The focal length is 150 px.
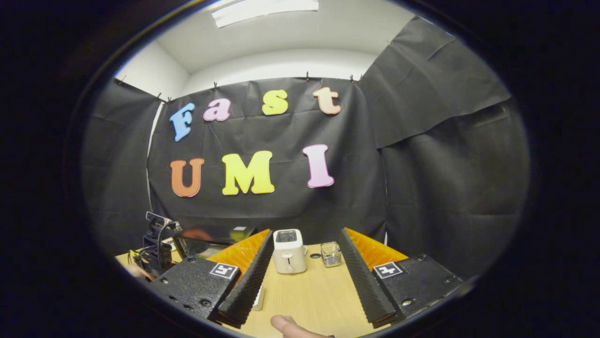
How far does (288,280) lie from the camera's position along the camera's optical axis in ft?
1.383

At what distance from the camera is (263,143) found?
1004mm

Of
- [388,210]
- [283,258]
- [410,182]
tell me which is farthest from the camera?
[388,210]

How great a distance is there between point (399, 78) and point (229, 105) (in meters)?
1.240

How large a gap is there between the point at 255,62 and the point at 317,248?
6.406 feet

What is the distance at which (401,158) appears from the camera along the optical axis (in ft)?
2.424

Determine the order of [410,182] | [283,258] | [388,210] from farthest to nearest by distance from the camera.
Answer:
1. [388,210]
2. [410,182]
3. [283,258]

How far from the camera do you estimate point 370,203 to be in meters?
0.918

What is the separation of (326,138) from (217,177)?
0.819 m

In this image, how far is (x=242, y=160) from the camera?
97.3 centimetres

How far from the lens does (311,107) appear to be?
1040 mm

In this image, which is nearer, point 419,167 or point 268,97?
point 419,167

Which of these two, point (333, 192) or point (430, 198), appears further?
point (333, 192)

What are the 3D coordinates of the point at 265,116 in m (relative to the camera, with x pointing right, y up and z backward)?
(-0.275, 0.470, -1.019)

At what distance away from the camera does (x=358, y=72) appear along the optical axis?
3.630ft

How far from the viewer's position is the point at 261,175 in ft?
3.166

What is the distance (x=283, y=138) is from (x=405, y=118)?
0.798 meters

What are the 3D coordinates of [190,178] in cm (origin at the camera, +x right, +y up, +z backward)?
(-82.8, -4.9, -88.8)

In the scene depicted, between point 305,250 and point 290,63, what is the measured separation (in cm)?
178.0

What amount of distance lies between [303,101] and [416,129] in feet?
2.752

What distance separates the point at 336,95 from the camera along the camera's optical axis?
1050mm

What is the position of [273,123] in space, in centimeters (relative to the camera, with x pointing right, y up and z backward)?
(-21.0, 39.9, -101.5)
